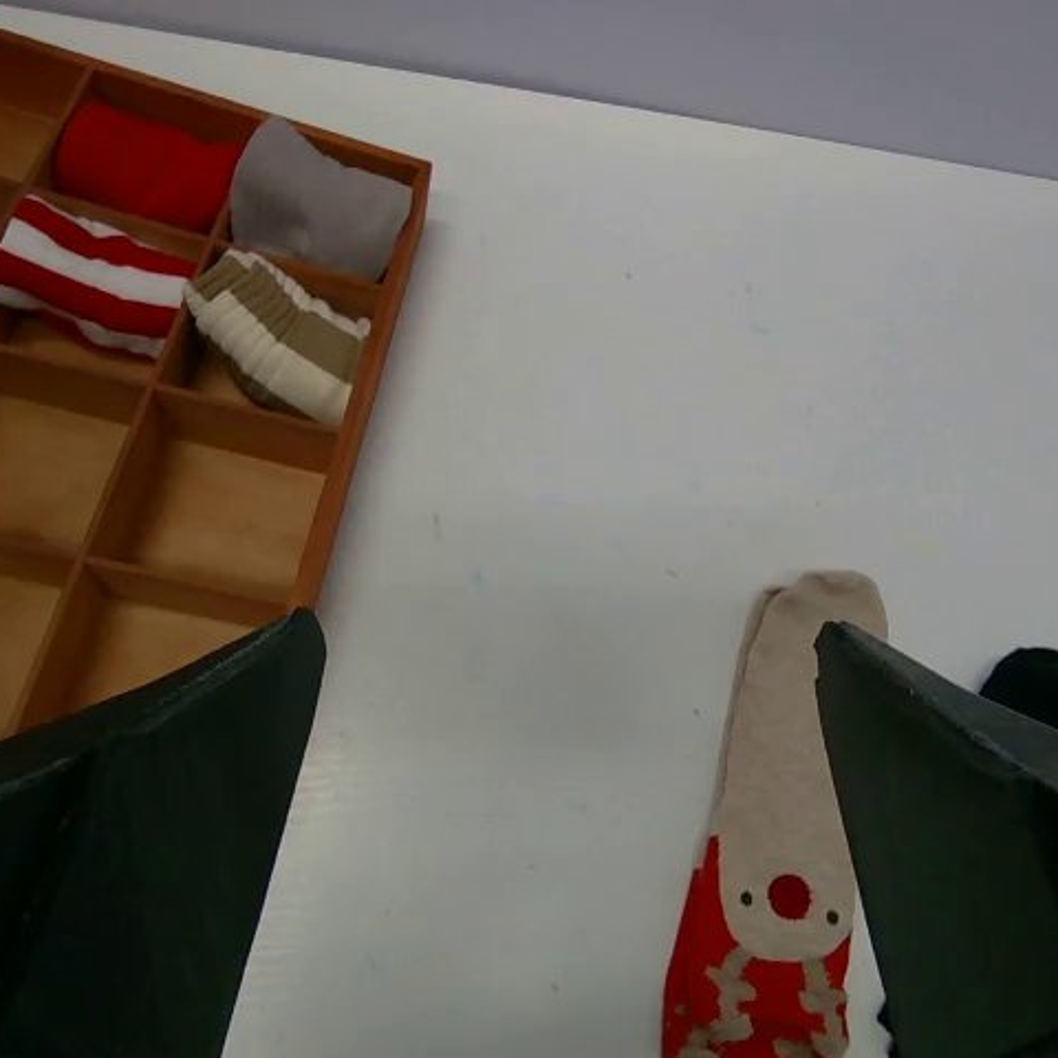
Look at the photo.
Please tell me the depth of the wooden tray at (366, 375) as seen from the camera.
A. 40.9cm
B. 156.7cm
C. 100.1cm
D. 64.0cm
A. 40.9cm
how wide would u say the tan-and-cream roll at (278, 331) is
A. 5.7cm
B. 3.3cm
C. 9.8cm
A. 5.7cm
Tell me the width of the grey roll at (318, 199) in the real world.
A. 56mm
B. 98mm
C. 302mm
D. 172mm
A. 56mm
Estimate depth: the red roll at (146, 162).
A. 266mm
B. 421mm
B. 421mm
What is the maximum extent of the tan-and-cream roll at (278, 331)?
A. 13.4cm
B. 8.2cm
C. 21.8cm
B. 8.2cm
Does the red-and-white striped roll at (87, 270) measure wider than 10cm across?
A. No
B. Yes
A. No
